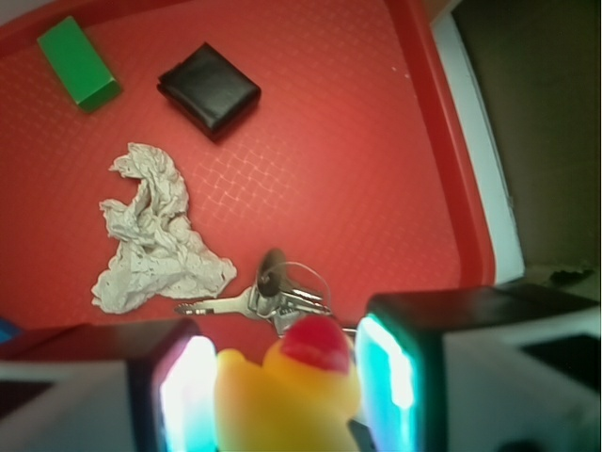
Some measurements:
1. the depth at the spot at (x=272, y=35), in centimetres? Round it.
The depth is 21 centimetres.
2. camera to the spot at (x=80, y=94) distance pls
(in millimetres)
The depth is 184 millimetres.
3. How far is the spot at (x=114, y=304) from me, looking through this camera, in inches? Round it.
About 7 inches from the camera.
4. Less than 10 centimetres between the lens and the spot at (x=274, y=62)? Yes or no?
no
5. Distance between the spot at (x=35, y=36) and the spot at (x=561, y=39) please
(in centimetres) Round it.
It comes to 34 centimetres.
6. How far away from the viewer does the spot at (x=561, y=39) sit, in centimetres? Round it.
Around 16 centimetres.
